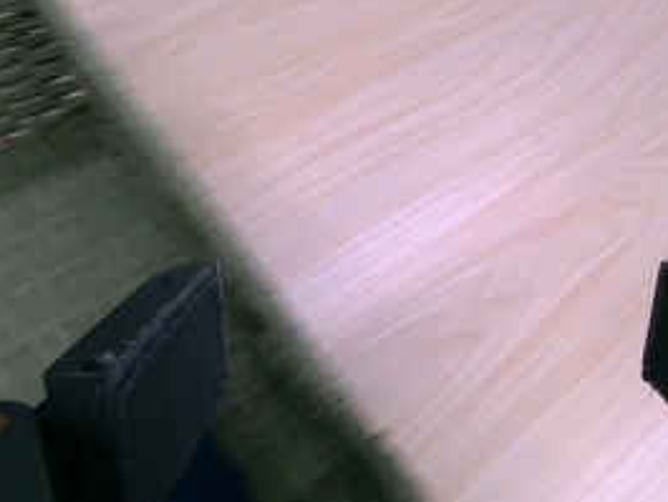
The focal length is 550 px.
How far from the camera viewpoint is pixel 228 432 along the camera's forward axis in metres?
0.239

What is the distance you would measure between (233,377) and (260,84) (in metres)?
0.183

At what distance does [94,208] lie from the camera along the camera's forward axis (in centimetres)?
29.0

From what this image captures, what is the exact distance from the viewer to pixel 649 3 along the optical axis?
1.312 ft

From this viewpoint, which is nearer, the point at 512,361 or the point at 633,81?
the point at 512,361

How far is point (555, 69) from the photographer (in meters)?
0.360

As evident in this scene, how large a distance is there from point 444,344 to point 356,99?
16.3 cm

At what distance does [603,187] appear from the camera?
1.030 ft

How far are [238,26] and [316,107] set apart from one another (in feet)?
0.277

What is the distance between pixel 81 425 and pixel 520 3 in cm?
41.8

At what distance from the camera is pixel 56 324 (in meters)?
0.261

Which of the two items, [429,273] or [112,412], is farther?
[429,273]

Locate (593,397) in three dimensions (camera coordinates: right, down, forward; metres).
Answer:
(0.127, 0.072, 0.255)

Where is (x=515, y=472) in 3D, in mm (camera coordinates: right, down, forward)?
(82, 100, 239)

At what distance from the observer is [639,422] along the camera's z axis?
0.250 metres

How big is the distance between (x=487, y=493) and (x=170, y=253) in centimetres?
18.8

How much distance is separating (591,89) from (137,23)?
0.300 m

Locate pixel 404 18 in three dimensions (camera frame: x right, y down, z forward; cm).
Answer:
(4.9, -16.1, 37.6)

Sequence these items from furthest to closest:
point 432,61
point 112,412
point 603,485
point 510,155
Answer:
point 432,61 → point 510,155 → point 603,485 → point 112,412

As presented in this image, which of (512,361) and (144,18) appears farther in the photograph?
(144,18)

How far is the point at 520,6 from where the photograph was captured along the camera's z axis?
15.33 inches

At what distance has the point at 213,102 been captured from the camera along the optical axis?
1.093 ft

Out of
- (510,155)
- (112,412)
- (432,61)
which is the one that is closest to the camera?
(112,412)
